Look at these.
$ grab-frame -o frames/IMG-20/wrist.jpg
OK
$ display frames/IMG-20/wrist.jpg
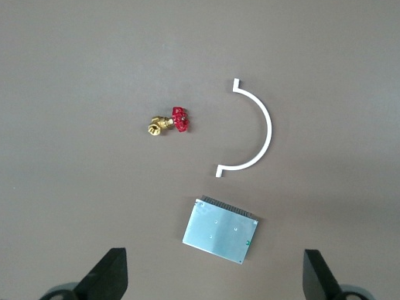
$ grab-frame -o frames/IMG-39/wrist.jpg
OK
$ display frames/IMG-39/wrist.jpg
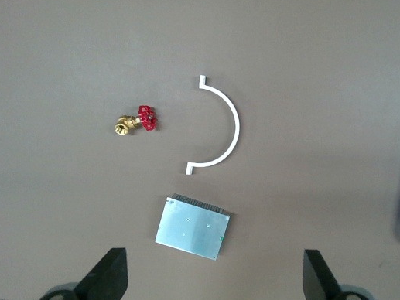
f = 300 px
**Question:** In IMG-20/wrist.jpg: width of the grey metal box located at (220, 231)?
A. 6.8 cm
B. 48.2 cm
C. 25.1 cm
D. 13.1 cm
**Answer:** D. 13.1 cm

